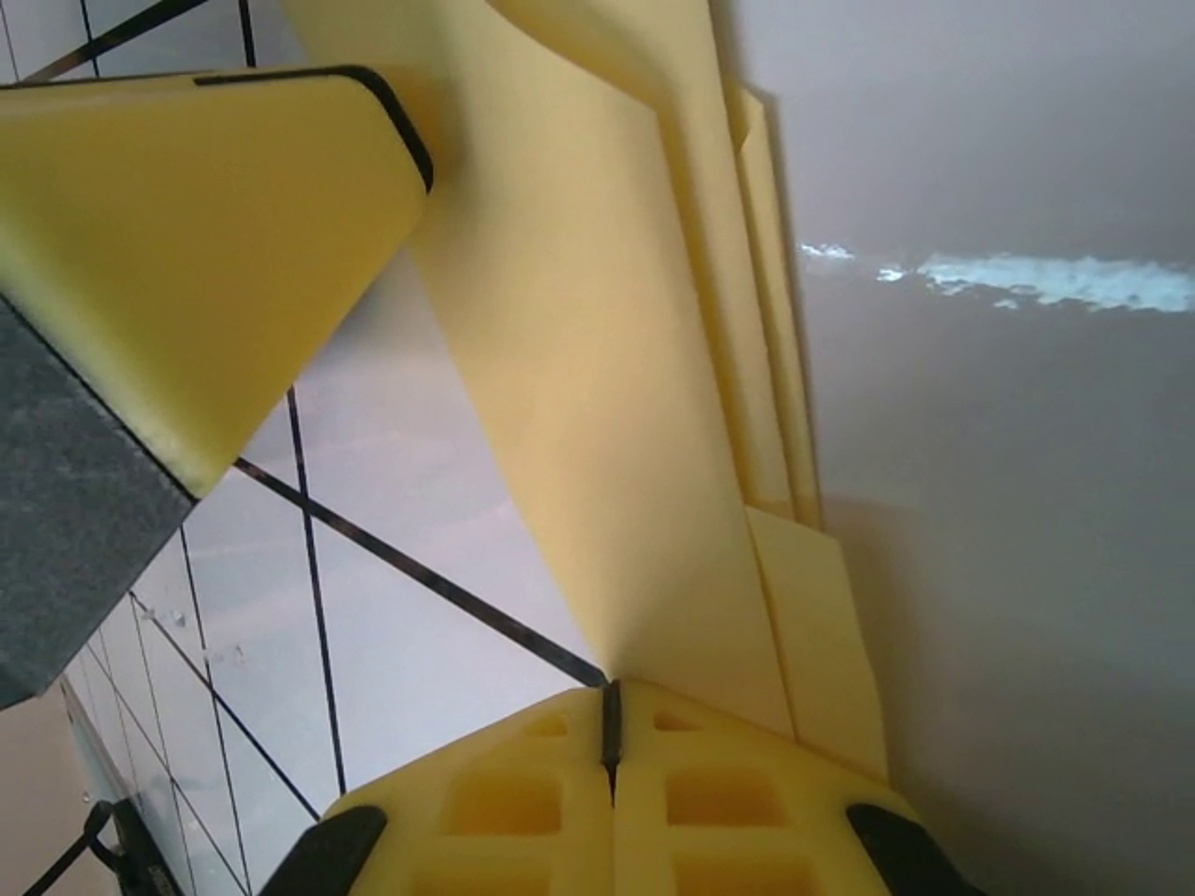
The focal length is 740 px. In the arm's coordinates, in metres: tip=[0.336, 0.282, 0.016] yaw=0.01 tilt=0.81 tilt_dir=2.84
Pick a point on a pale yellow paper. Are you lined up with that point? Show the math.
Pale yellow paper: pixel (824, 654)
Spot straight below the gripper: (636, 713)
Offset right in the image ≈ 0.026 m
Offset up in the image ≈ 0.019 m
Image right, in the arm's axes = (cos(yaw), sin(yaw)) = (cos(0.01), sin(0.01)) = (1.000, 0.010)
Image up, in the arm's axes = (-sin(yaw), cos(yaw)) = (-0.010, 1.000)
Move = offset right * image right + offset up * image up = 0.026 * (1.000, 0.010) + 0.019 * (-0.010, 1.000) = (0.026, 0.019) m
Target = tip + move = (0.336, 0.282) + (0.026, 0.019) = (0.362, 0.301) m
Length of the move = sqrt(0.026^2 + 0.019^2) = 0.032 m
Lined up (within 0.02 m)? 0.032 >= 0.02, so no
